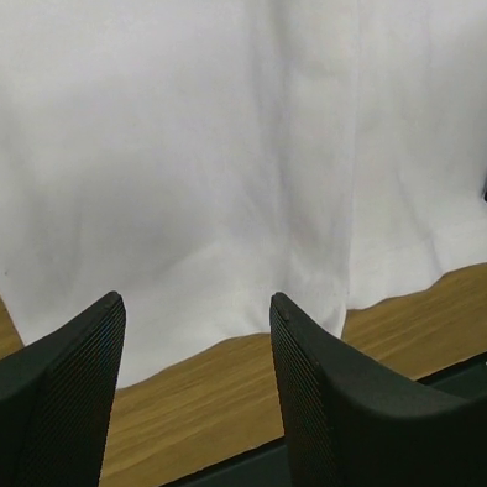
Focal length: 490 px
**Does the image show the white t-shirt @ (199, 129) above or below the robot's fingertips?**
In the image, the white t-shirt @ (199, 129) is above the robot's fingertips.

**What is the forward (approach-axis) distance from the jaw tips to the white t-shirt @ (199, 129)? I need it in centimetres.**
Looks like 5.1 cm.

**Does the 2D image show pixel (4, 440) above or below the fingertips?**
In the 2D image, pixel (4, 440) is below the fingertips.

